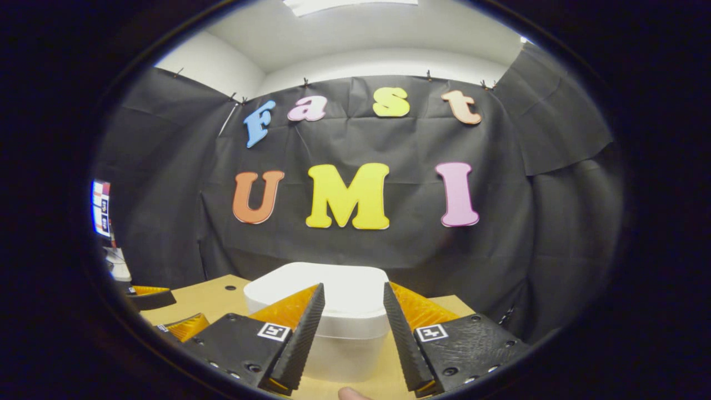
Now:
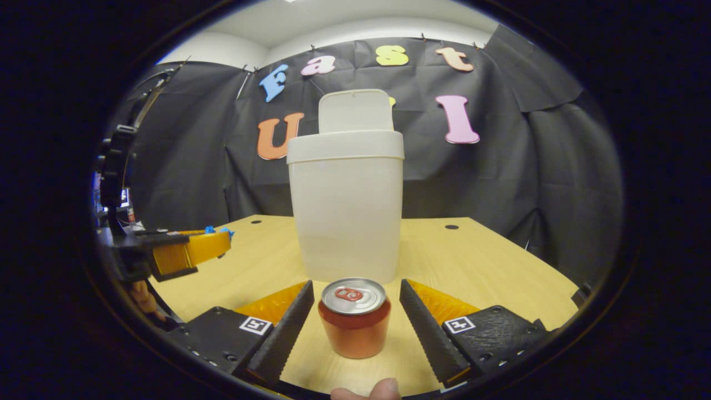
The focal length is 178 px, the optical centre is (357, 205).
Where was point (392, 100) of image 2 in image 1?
[385, 168]
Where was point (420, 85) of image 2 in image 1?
[419, 146]
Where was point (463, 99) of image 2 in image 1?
[467, 167]
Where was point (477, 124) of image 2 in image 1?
[478, 198]
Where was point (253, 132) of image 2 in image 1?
[230, 183]
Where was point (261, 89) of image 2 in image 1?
[245, 129]
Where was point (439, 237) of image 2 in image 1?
hidden
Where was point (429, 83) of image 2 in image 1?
[430, 143]
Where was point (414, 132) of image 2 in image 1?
[406, 213]
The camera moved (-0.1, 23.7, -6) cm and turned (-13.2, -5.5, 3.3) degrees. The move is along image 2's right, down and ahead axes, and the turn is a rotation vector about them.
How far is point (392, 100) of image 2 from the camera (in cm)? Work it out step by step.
Same point in image 1: (385, 168)
Lens distortion: too large to triangulate
Depth ~ 72.6 cm
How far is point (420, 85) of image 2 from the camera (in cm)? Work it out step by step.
Same point in image 1: (419, 146)
Lens distortion: too large to triangulate
Depth ~ 67.9 cm
